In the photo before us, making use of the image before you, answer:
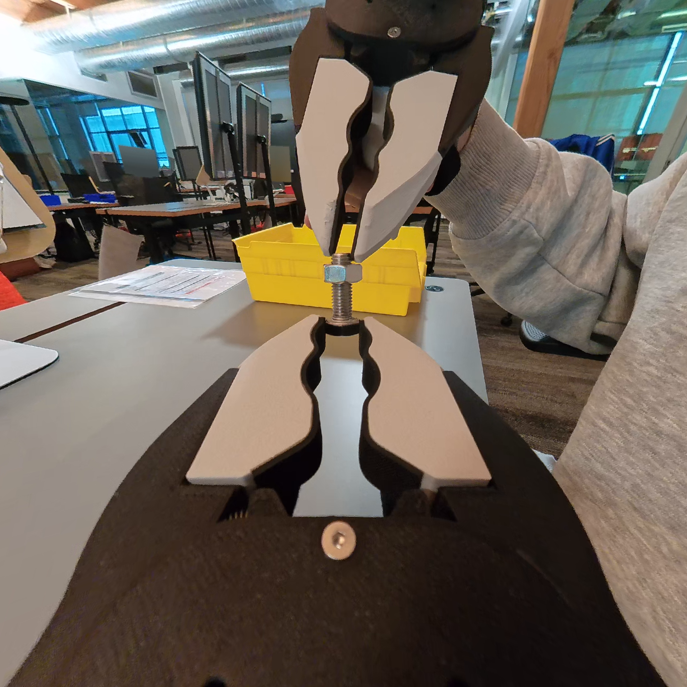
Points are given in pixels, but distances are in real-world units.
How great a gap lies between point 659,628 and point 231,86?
4.864ft

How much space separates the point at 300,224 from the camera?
141.44 inches

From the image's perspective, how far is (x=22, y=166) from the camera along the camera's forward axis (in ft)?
10.829

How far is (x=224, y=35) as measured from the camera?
434.4 cm

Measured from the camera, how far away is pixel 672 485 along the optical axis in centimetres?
13.3

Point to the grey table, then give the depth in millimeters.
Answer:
(111, 390), 300 millimeters

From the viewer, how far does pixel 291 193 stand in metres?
4.000

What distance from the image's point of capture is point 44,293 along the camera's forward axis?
9.388ft

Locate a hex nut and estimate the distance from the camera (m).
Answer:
[342,274], 0.122 m

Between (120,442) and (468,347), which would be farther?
(468,347)

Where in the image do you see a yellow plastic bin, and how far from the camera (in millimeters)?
(290, 274), 457 millimeters

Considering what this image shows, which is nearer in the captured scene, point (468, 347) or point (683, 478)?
point (683, 478)

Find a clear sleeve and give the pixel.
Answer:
(159, 284)

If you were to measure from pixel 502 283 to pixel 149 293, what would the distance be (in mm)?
590

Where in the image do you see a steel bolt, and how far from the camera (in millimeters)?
(339,302), 129 millimeters

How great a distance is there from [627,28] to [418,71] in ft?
21.816

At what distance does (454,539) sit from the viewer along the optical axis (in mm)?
50

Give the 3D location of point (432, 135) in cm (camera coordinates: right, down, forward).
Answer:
(3.8, -8.8, 12.2)

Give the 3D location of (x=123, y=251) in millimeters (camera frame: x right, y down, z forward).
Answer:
(-1812, -757, 2395)

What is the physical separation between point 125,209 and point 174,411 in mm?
2619

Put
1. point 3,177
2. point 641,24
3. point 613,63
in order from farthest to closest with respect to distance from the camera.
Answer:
point 613,63
point 641,24
point 3,177

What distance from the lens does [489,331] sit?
1802 millimetres
